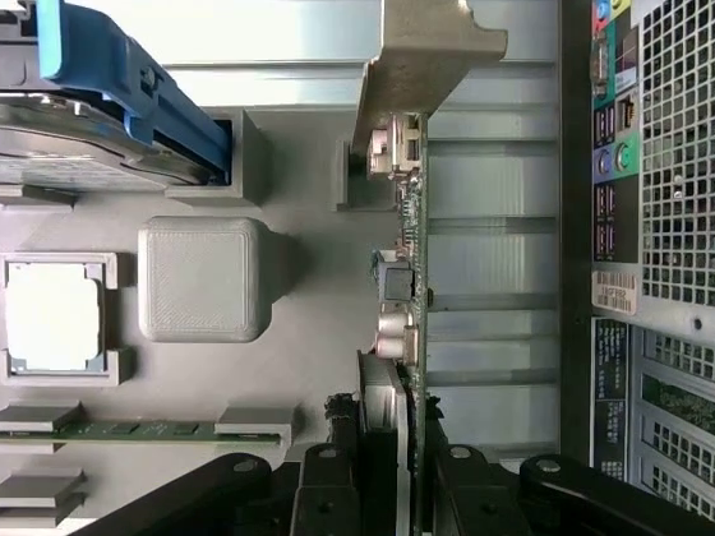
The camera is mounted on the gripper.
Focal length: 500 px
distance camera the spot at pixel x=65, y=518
about 26.1 centimeters
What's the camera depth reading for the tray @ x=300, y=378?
about 25.6 centimeters
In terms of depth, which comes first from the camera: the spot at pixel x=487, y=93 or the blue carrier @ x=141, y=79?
the blue carrier @ x=141, y=79
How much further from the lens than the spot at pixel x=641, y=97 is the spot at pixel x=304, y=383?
about 5.5 centimeters
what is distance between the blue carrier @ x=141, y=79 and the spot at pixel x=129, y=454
about 20.5 centimeters
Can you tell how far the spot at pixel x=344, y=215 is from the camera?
about 25.4 centimeters
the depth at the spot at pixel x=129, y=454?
about 25.5 centimeters
